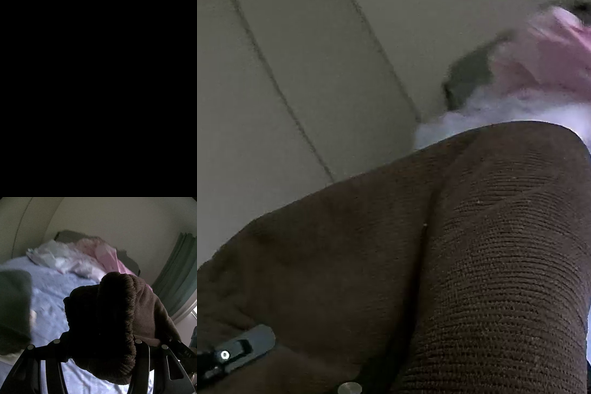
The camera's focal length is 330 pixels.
How far does the surface at x=306, y=24 lie from the point of view of this shot? (Unit: metres)
=> 1.90
Can you tell if the surface at x=359, y=156 is closer to the camera than the surface at x=579, y=264? Answer yes or no.
=> No
Measure the surface at x=412, y=105 to the surface at x=306, y=24, straight line. (Unit: metres)
=> 0.98
Depth estimate for the surface at x=400, y=118, please. (Unit: metres)
=> 2.29
Report the point-to-point distance between the surface at x=469, y=125 and the surface at x=579, y=264. (Unit: metres)
=> 0.86
Estimate the true distance between the surface at x=400, y=118 and the surface at x=359, y=156. (Unit: metres)
=> 0.49
The surface at x=469, y=125 and the surface at x=232, y=202: how much farther off is the second one? (Unit: metres)
=> 0.53
How far from the camera would you say the surface at x=412, y=105 is? (Unit: metres)
=> 2.41
